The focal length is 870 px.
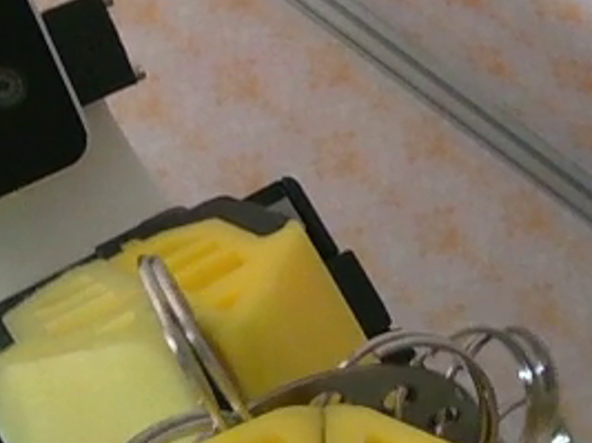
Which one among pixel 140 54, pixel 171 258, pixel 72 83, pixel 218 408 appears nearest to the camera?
pixel 218 408

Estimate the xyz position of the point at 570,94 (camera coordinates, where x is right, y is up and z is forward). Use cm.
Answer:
(24.0, 11.1, 74.0)

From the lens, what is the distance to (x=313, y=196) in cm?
82.8

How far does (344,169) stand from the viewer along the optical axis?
0.835 metres

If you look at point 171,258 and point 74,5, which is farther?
point 74,5

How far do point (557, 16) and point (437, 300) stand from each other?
0.989 feet

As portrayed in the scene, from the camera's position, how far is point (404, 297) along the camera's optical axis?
2.719 ft

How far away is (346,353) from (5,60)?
0.311 ft

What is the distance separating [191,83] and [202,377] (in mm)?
745

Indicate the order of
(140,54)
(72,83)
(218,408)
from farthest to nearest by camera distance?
1. (140,54)
2. (72,83)
3. (218,408)

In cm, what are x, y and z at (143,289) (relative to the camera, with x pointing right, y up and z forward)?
(-2.1, -0.9, 12.1)

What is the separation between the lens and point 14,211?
0.579 ft

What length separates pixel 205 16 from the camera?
0.832 meters

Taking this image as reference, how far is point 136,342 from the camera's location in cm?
10.1

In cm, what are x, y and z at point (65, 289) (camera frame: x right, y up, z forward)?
(-3.7, -1.1, 14.4)

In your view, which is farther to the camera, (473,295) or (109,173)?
(473,295)

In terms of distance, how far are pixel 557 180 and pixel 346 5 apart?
0.270 m

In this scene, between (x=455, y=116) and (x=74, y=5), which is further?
(x=455, y=116)

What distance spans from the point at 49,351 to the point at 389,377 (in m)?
0.042

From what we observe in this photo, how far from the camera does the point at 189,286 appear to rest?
0.409 ft

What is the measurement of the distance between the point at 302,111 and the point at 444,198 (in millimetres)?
162

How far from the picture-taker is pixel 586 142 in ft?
2.615

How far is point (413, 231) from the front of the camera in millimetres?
838
